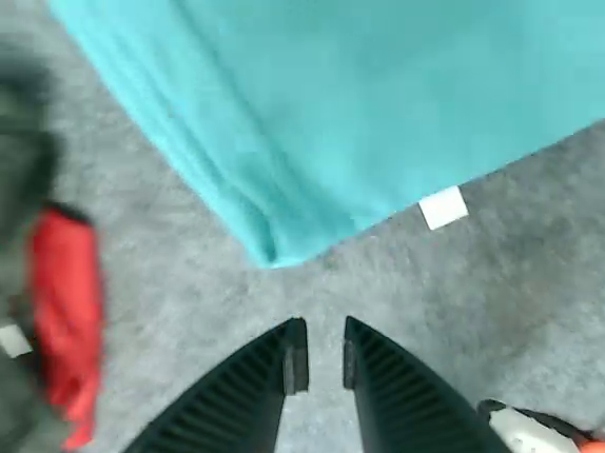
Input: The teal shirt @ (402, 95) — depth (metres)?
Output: The camera is 0.155 m from the teal shirt @ (402, 95).
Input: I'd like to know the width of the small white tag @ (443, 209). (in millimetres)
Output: Maybe 15 mm.
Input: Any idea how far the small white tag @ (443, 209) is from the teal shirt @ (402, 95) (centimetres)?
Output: About 4.4 cm.
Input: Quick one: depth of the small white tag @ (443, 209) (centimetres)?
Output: That's 17.4 cm.
